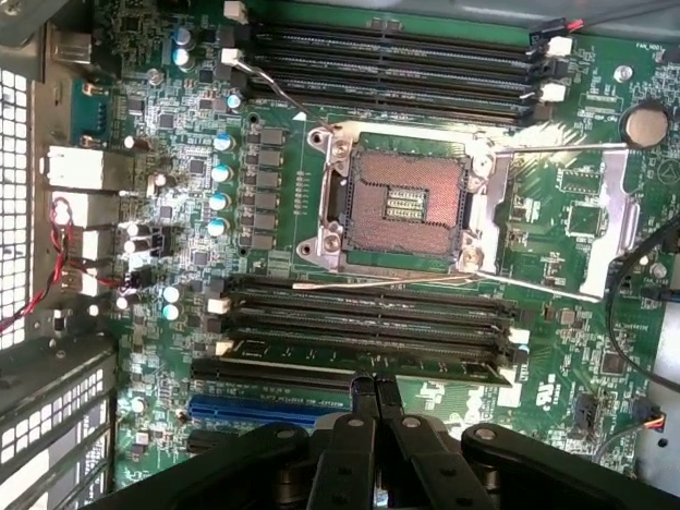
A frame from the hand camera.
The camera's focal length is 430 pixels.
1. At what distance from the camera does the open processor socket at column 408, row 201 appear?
215 millimetres
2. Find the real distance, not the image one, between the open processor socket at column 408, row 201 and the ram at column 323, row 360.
89 millimetres
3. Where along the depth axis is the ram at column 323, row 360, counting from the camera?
205 millimetres
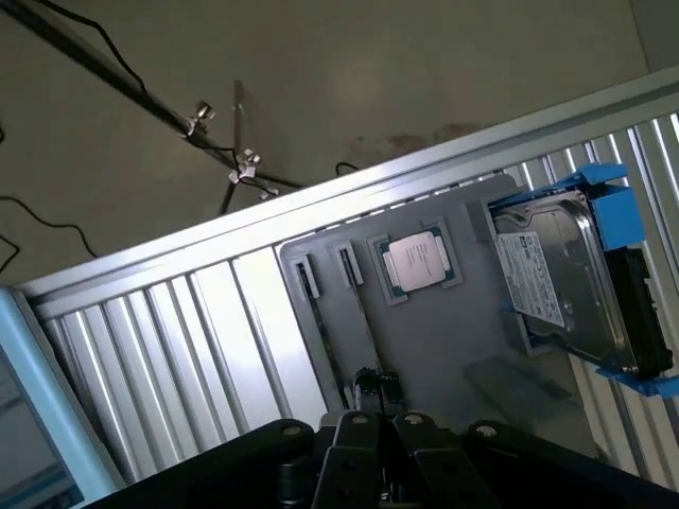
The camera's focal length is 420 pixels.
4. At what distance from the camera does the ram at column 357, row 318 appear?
348 millimetres
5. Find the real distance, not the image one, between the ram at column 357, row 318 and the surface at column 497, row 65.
1124 millimetres
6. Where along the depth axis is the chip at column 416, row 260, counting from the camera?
335 millimetres
